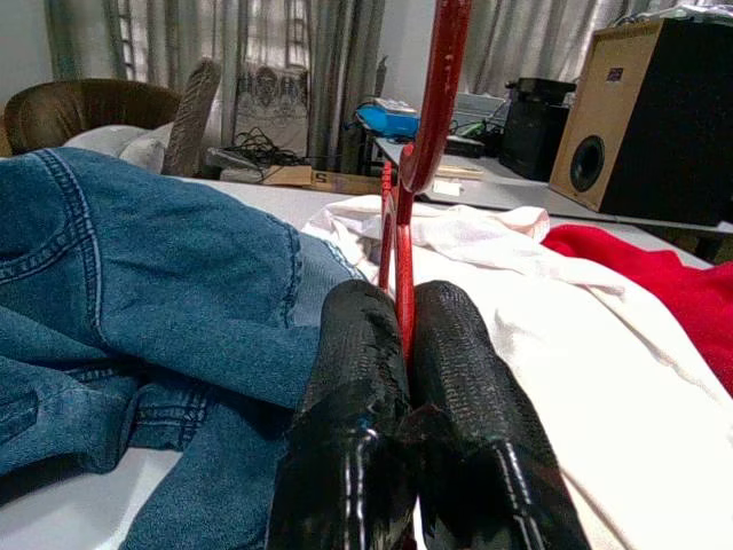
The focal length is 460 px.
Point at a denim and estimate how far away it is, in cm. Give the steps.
Position in the image: (162, 303)
Endpoints: (89, 470), (191, 183)
Size in the image = sqrt((191 - 89)^2 + (470 - 183)^2) = 305 px
True size ≈ 15.9 cm
Distance = focal length * true size / size in the image = 460 * 15.9 / 305 = 24.0 cm
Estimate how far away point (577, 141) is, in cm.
98.0
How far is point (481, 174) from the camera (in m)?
1.007
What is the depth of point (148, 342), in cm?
21.2
